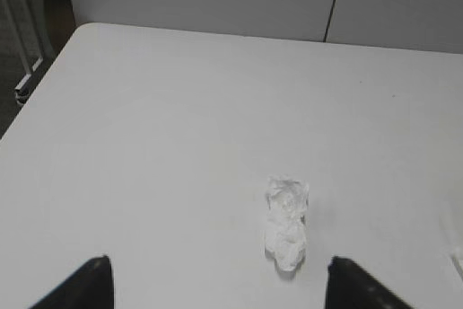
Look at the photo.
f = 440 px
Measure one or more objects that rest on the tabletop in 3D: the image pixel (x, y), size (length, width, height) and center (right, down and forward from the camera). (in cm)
- crumpled white tissue: [285, 237], [9.6, 4.0, 2.6], [5.2, 6.9, 42.8] cm

